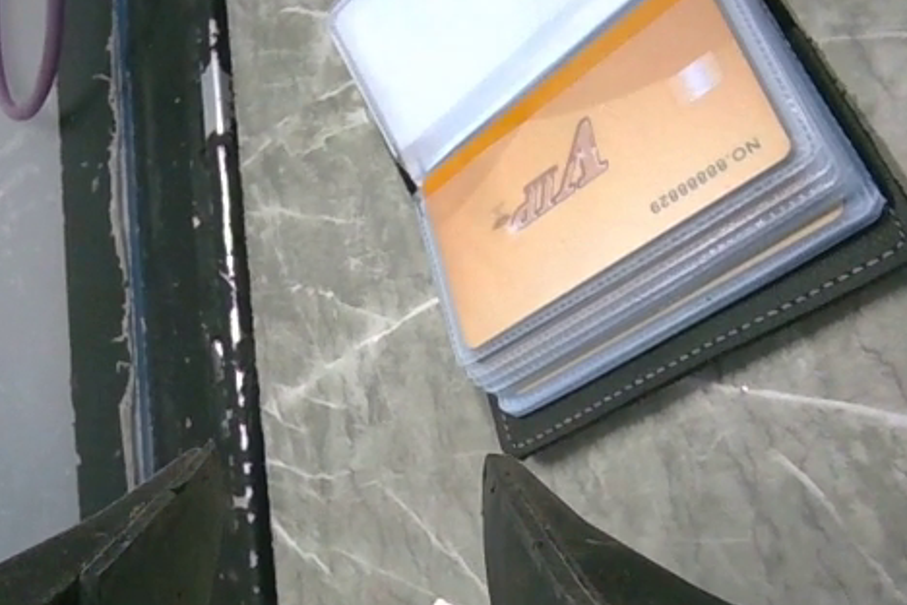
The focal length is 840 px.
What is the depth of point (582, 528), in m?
0.105
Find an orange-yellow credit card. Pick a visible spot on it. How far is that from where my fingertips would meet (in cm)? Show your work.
Where the fingertips would meet: at (346, 472), depth ≈ 14.9 cm
Orange-yellow credit card: at (646, 128), depth ≈ 18.5 cm
Ahead = object depth − fingertip depth = 18.5 − 14.9 = 3.6 cm
Right of the fingertips ≈ 6.4 cm
Down from the fingertips ≈ -7.1 cm
Distance = √(ahead² + right² + down²) = √(3.6² + 6.4² + (-7.1)²) = 10.2 cm
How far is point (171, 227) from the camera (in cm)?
33.9
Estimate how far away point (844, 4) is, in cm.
17.6
